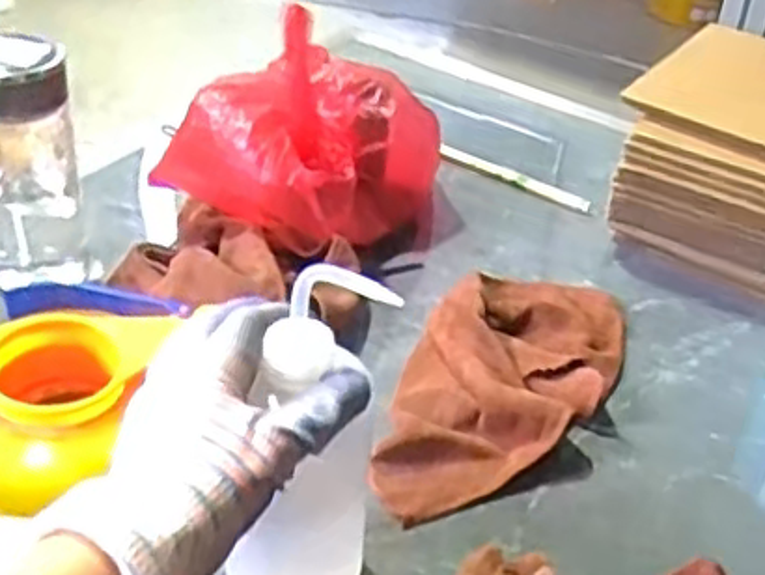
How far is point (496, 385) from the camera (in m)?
0.66
